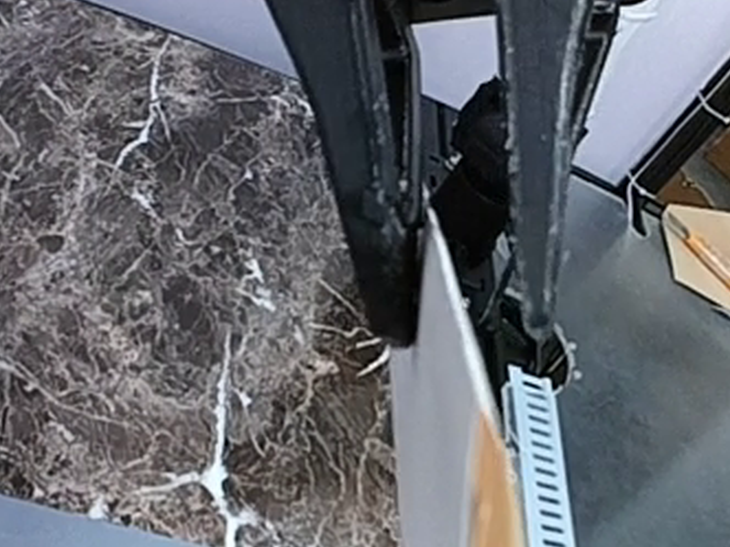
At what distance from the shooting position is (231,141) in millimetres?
581

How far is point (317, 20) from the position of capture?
0.328 ft

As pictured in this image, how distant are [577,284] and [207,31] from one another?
0.421 metres

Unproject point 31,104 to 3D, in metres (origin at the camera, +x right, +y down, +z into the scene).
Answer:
(-0.244, -0.127, 0.510)

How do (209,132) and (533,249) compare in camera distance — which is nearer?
(533,249)

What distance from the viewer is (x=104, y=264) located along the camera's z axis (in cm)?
44.5

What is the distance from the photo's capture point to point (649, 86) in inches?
29.82

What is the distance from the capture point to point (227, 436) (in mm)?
405

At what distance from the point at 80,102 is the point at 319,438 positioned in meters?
0.311

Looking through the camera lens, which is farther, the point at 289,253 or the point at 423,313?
the point at 289,253

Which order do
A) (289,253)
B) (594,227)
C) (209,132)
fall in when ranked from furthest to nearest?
(594,227), (209,132), (289,253)

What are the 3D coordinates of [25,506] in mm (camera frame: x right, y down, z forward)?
(-164, 107, 324)

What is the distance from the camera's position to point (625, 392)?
1.943 ft

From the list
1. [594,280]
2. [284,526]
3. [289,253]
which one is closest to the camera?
[284,526]

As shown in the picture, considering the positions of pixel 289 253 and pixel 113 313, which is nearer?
pixel 113 313

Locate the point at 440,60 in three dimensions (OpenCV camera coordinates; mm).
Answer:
(76, -221, 758)

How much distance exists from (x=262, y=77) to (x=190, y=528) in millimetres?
431

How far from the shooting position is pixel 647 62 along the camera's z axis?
2.420 ft

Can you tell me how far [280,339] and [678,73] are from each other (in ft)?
1.756

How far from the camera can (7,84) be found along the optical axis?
20.16 inches

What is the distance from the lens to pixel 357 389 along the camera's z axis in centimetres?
47.0

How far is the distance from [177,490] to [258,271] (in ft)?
0.575

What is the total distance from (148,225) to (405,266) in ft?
1.344
